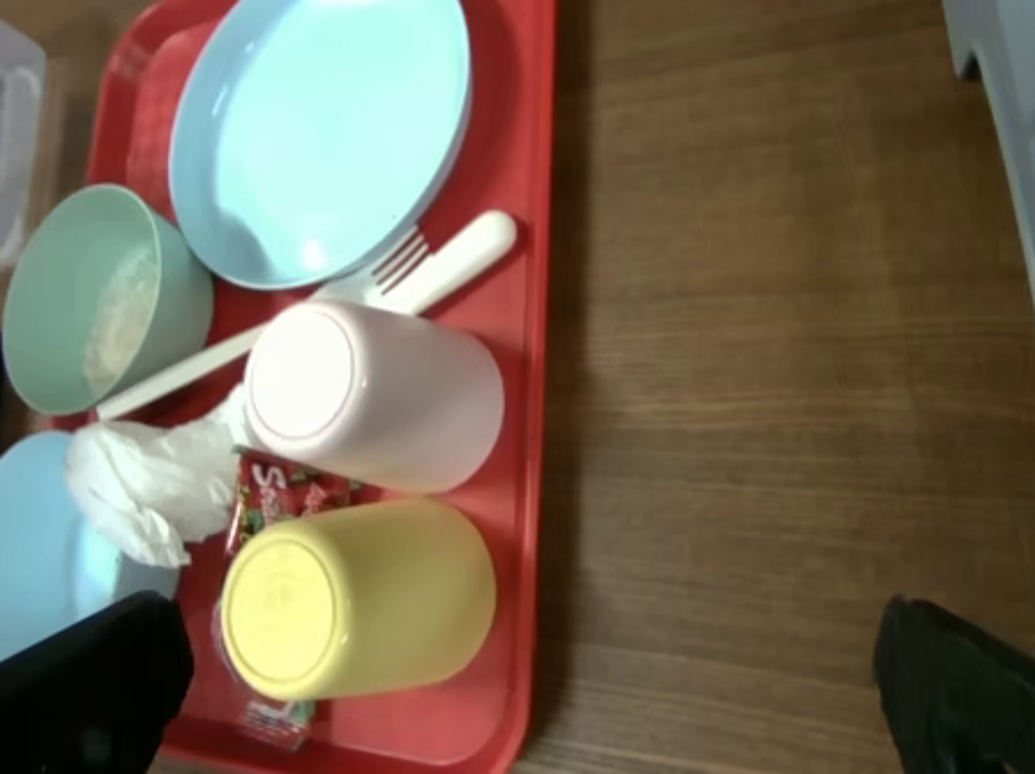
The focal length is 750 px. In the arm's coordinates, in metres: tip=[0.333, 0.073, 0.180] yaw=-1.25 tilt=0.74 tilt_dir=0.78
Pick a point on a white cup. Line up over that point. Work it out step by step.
White cup: pixel (372, 383)
Where the gripper would land: (738, 565)
Offset right in the picture ≈ -0.104 m
Offset up in the picture ≈ 0.059 m
Picture right, in the arm's axes = (cos(yaw), sin(yaw)) = (cos(-1.25), sin(-1.25)) = (0.315, -0.949)
Picture up, in the arm's axes = (-sin(yaw), cos(yaw)) = (0.949, 0.315)
Move = offset right × picture right + offset up × picture up = -0.104 × (0.315, -0.949) + 0.059 × (0.949, 0.315) = (0.023, 0.117) m
Goal = tip + move = (0.333, 0.073) + (0.023, 0.117) = (0.356, 0.190) m
Distance to move = √(0.023² + 0.117²) = 0.119 m
Lined up already (within 0.02 m)? 0.119 ≥ 0.02, so no
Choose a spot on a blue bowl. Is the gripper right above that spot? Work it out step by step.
Blue bowl: pixel (44, 574)
Where the gripper would land: (738, 565)
Offset right in the picture ≈ -0.356 m
Offset up in the picture ≈ -0.015 m
Picture right, in the arm's axes = (cos(yaw), sin(yaw)) = (cos(-1.25), sin(-1.25)) = (0.315, -0.949)
Picture up, in the arm's axes = (-sin(yaw), cos(yaw)) = (0.949, 0.315)
Move = offset right × picture right + offset up × picture up = -0.356 × (0.315, -0.949) + (-0.015) × (0.949, 0.315) = (-0.126, 0.333) m
Goal = tip + move = (0.333, 0.073) + (-0.126, 0.333) = (0.207, 0.406) m
Distance to move = √((-0.126)² + 0.333²) = 0.356 m
Lined up (within 0.02 m)? 0.356 ≥ 0.02, so no
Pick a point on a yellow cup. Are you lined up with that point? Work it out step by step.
Yellow cup: pixel (358, 593)
Where the gripper would land: (738, 565)
Offset right in the picture ≈ -0.107 m
Offset up in the picture ≈ -0.008 m
Picture right, in the arm's axes = (cos(yaw), sin(yaw)) = (cos(-1.25), sin(-1.25)) = (0.315, -0.949)
Picture up, in the arm's axes = (-sin(yaw), cos(yaw)) = (0.949, 0.315)
Move = offset right × picture right + offset up × picture up = -0.107 × (0.315, -0.949) + (-0.008) × (0.949, 0.315) = (-0.041, 0.099) m
Goal = tip + move = (0.333, 0.073) + (-0.041, 0.099) = (0.292, 0.172) m
Distance to move = √((-0.041)² + 0.099²) = 0.107 m
Lined up (within 0.02 m)? 0.107 ≥ 0.02, so no
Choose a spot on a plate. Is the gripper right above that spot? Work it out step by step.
Plate: pixel (321, 114)
Where the gripper would land: (738, 565)
Offset right in the picture ≈ -0.200 m
Offset up in the picture ≈ 0.222 m
Picture right, in the arm's axes = (cos(yaw), sin(yaw)) = (cos(-1.25), sin(-1.25)) = (0.315, -0.949)
Picture up, in the arm's axes = (-sin(yaw), cos(yaw)) = (0.949, 0.315)
Move = offset right × picture right + offset up × picture up = -0.200 × (0.315, -0.949) + 0.222 × (0.949, 0.315) = (0.148, 0.260) m
Goal = tip + move = (0.333, 0.073) + (0.148, 0.260) = (0.481, 0.333) m
Distance to move = √(0.148² + 0.260²) = 0.299 m
Lined up (within 0.02 m)? 0.299 ≥ 0.02, so no
